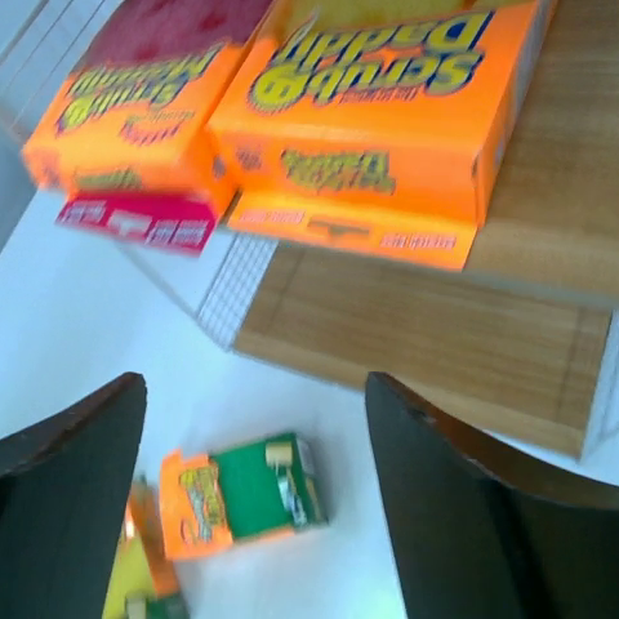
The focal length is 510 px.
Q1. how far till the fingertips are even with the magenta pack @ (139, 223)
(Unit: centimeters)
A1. 11 centimeters.

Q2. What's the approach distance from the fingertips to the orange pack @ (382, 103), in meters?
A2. 0.08 meters.

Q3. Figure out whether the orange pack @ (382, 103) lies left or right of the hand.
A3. Right.

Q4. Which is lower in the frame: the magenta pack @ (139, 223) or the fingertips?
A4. The fingertips.

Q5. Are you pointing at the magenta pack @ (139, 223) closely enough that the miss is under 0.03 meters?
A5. No.

